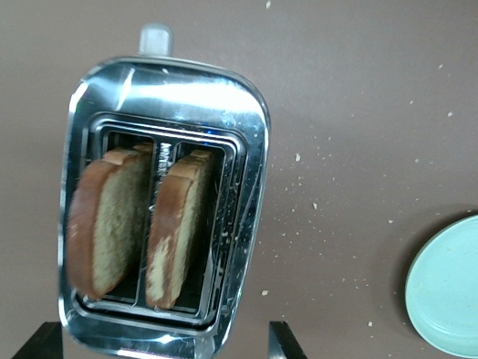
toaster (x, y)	(241, 109)
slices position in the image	(113, 220)
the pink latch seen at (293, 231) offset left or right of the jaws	not visible
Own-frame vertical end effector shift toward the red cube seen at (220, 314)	not visible
